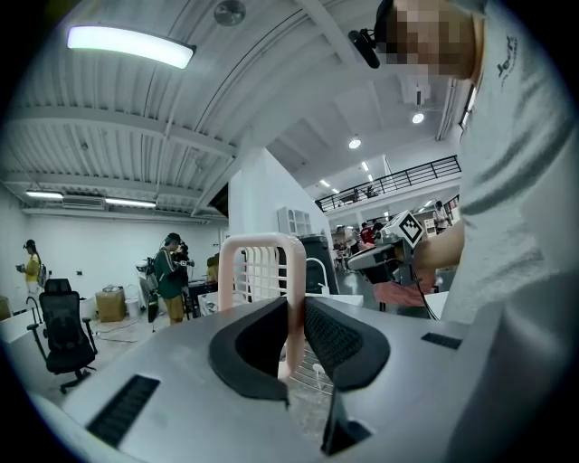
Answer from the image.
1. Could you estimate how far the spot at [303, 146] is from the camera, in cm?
634.9 centimetres
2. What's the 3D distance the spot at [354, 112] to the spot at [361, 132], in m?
1.372 metres
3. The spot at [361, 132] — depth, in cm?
550.1 centimetres
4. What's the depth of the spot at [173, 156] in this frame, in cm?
166.9 centimetres
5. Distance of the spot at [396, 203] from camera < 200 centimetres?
no
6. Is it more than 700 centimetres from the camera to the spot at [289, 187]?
no
